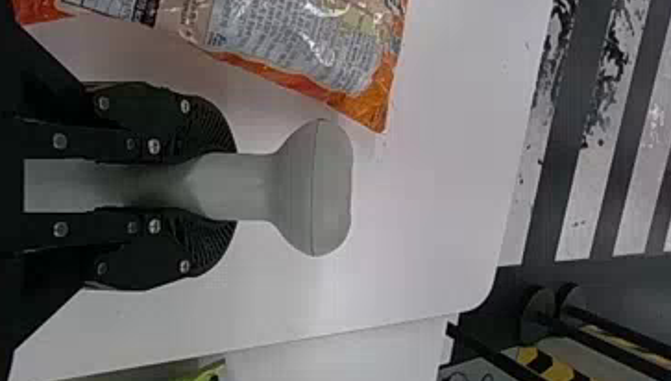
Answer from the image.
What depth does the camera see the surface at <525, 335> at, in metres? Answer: Roughly 2.0 m.
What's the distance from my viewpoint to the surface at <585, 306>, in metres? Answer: Roughly 2.4 m.
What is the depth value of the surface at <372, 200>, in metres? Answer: Roughly 0.4 m.
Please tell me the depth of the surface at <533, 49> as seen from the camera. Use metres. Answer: Roughly 0.4 m.
